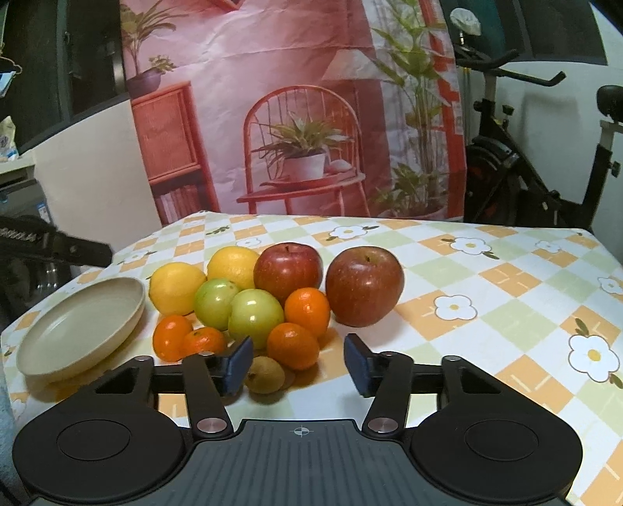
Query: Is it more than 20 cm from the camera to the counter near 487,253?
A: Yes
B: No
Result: A: Yes
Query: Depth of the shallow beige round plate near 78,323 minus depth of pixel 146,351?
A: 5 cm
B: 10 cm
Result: A: 5 cm
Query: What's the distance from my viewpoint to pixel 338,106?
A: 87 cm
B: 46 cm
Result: A: 87 cm
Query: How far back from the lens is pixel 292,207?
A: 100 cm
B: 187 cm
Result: A: 100 cm
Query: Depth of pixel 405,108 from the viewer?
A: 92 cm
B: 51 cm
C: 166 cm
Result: A: 92 cm
